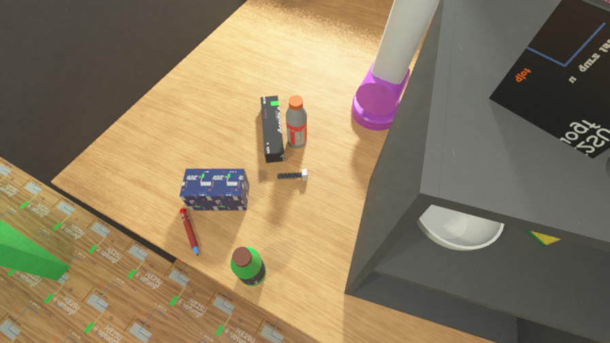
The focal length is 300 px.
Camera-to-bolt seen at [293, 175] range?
That's 26.1 inches.
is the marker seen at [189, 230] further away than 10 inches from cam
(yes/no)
yes
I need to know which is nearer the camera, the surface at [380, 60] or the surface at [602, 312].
The surface at [602, 312] is in front.
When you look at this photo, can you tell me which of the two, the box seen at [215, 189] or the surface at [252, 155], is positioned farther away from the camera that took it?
I think the surface at [252, 155].
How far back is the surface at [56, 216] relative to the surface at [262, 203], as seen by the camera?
My estimate is 30.6 inches.
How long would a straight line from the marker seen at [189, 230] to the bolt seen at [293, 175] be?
Estimated: 9.6 inches.
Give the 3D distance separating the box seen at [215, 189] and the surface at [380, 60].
Somewhere around 16.7 inches.
